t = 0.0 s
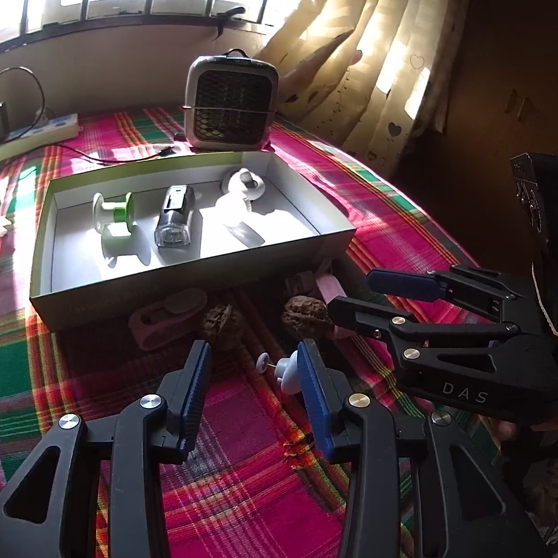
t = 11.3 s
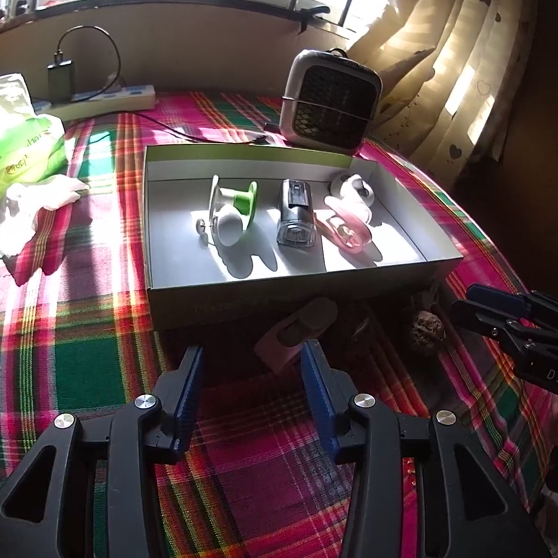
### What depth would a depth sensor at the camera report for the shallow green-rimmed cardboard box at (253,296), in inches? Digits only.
5.3

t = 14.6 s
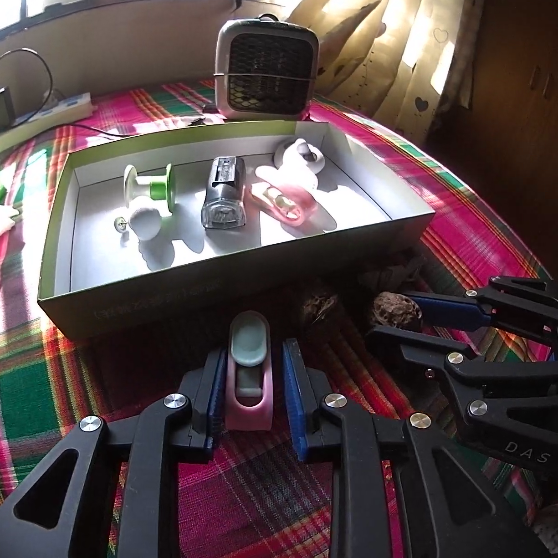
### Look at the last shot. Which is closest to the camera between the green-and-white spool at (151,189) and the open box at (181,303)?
open box

